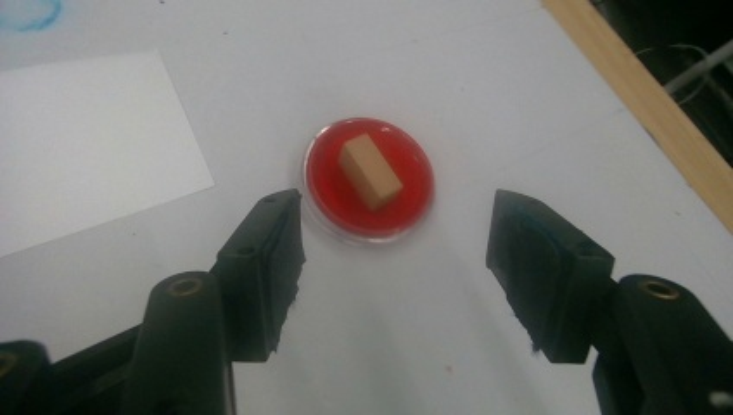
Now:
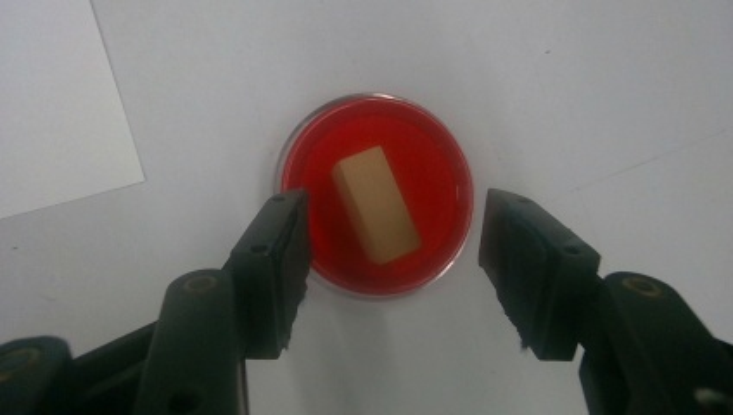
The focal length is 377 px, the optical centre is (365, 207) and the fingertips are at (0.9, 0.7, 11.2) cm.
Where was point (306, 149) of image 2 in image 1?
[320, 148]
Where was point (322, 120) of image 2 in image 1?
[327, 131]
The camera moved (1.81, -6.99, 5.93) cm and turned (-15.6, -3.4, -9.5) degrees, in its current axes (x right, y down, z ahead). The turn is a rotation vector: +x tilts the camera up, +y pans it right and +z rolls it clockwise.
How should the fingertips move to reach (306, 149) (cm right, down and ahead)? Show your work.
In image 1: (320, 148)
Lens distortion: small
Corrected for the turn = (320, 148) rotated by (15.6, 3.4, 9.5) degrees = (360, 31)
Disparity in y = 31 - 149 = -118 px
Pixels from centre = 31 - 207 = -176 px
Depth = (focal length * move down - pixels from centre * move ahead) / disparity = (377 * (-6.99) - (-176) * 5.93) / (-118) = (-2635.23 - (-1043.68)) / (-118) = -1591.55 / (-118) = 13.5 cm
Right of the camera = (x - centre x) * depth / focal length = (306 - 365) * 13.5 / 377 = -2.1 cm
Down from the camera = (y - centre y) * depth / focal length = (149 - 207) * 13.5 / 377 = -2.1 cm
Offset = (right, down, depth) - fingertips = (-2.1, -2.1, 13.5) - (0.9, 0.7, 11.2) = (-3.0, -2.8, 2.3) cm
If I closed now, would that point be between the fingertips? no
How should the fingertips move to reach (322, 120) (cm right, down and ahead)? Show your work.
In image 1: (327, 131)
Lens distortion: small
Corrected for the turn = (327, 131) rotated by (15.6, 3.4, 9.5) degrees = (370, 12)
Disparity in y = 12 - 120 = -108 px
Pixels from centre = 12 - 207 = -195 px
Depth = (focal length * move down - pixels from centre * move ahead) / disparity = (377 * (-6.99) - (-195) * 5.93) / (-108) = (-2635.23 - (-1156.35)) / (-108) = -1478.88 / (-108) = 13.7 cm
Right of the camera = (x - centre x) * depth / focal length = (322 - 365) * 13.7 / 377 = -1.6 cm
Down from the camera = (y - centre y) * depth / focal length = (120 - 207) * 13.7 / 377 = -3.2 cm
Offset = (right, down, depth) - fingertips = (-1.6, -3.2, 13.7) - (0.9, 0.7, 11.2) = (-2.5, -3.9, 2.5) cm
If I closed now, would that point be between the fingertips? no
